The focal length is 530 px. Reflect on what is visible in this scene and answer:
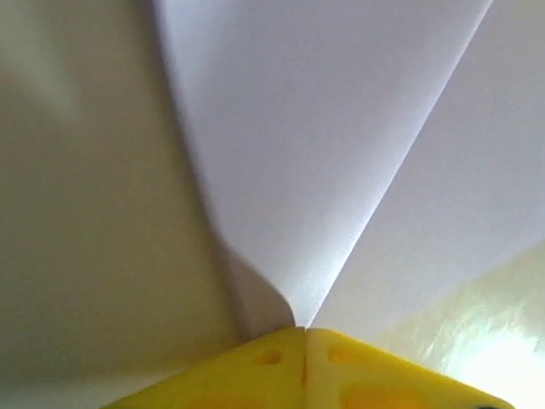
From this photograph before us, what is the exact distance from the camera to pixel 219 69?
0.233 feet

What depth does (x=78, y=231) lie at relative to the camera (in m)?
0.072

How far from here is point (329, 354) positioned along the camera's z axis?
82 mm

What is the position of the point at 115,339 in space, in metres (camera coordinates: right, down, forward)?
(-0.023, 0.020, 0.082)

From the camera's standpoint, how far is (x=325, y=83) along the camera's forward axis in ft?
0.260

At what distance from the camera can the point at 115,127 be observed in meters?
0.068

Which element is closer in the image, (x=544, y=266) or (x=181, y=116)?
(x=181, y=116)

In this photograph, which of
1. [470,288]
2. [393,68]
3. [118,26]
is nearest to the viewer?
[118,26]

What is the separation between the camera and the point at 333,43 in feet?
0.253

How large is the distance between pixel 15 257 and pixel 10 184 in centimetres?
1.0

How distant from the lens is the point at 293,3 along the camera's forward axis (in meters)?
0.072

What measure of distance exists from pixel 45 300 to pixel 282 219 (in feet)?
0.118

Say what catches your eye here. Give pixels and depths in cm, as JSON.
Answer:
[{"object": "paper", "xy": [323, 104], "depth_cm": 8.1}]

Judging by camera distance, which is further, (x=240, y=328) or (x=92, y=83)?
(x=240, y=328)

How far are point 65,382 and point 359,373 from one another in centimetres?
4.3

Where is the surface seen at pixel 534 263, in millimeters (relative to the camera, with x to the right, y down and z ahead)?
(62, 14, 124)

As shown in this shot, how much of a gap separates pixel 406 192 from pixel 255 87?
0.037 m

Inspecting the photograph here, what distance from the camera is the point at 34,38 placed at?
0.060 m
